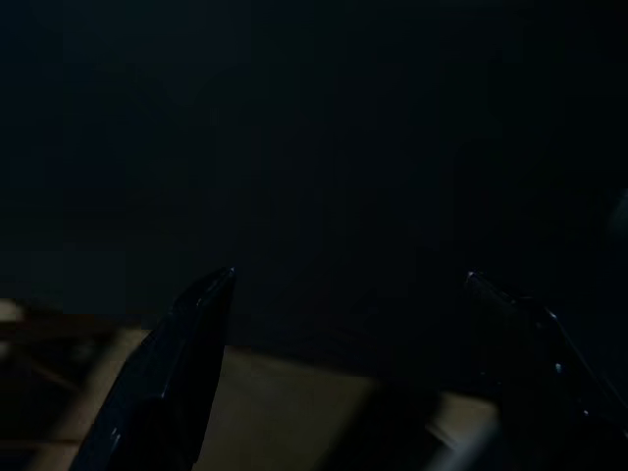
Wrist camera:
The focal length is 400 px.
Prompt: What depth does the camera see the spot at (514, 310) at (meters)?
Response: About 0.086 m

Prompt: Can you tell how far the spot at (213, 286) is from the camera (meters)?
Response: About 0.095 m

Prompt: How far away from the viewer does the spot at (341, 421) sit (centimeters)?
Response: About 85.8 cm

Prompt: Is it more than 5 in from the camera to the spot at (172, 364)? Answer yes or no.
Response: No

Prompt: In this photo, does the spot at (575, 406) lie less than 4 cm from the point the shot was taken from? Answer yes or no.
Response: No

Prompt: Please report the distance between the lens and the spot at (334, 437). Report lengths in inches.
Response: About 33.6 in

